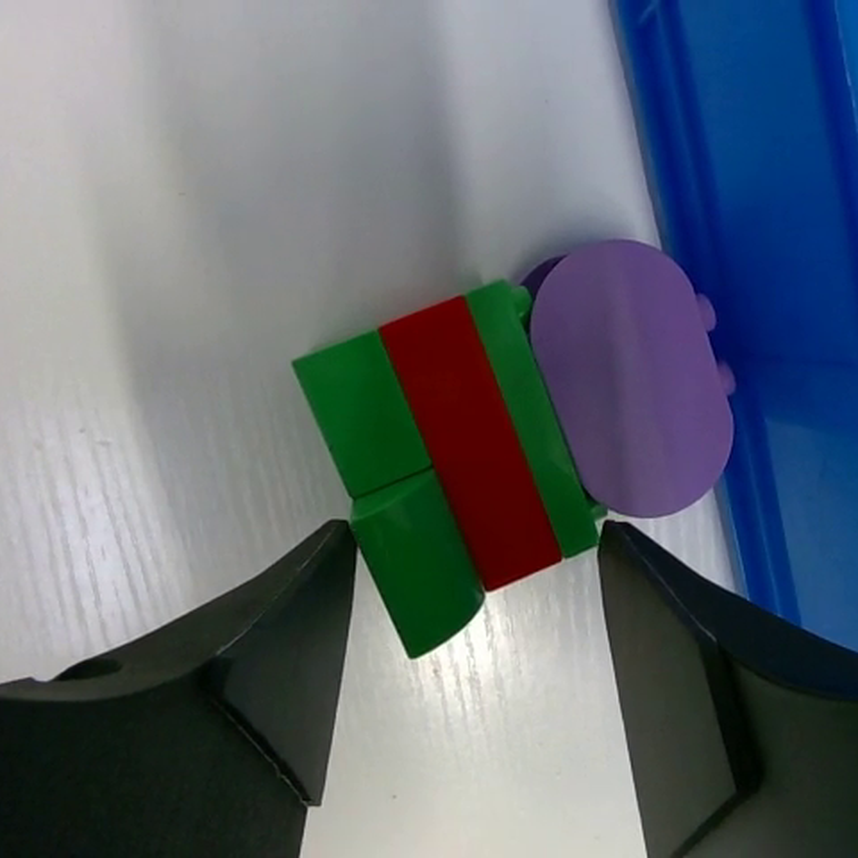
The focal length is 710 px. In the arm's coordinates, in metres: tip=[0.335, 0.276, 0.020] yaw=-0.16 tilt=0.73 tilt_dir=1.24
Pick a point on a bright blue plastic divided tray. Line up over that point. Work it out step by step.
Bright blue plastic divided tray: pixel (799, 120)
Spot straight below the gripper: (472, 534)
Gap right in the picture ≈ 0.050 m
Gap up in the picture ≈ 0.078 m
Picture right, in the arm's axes = (cos(yaw), sin(yaw)) = (cos(-0.16), sin(-0.16)) = (0.987, -0.159)
Picture up, in the arm's axes = (-sin(yaw), cos(yaw)) = (0.159, 0.987)
Move = gap right * picture right + gap up * picture up = 0.050 * (0.987, -0.159) + 0.078 * (0.159, 0.987) = (0.062, 0.069) m
Goal = tip + move = (0.335, 0.276) + (0.062, 0.069) = (0.397, 0.345) m
Length of the move = sqrt(0.062^2 + 0.069^2) = 0.093 m
Lined up to begin with (within 0.02 m)? 0.093 >= 0.02, so no
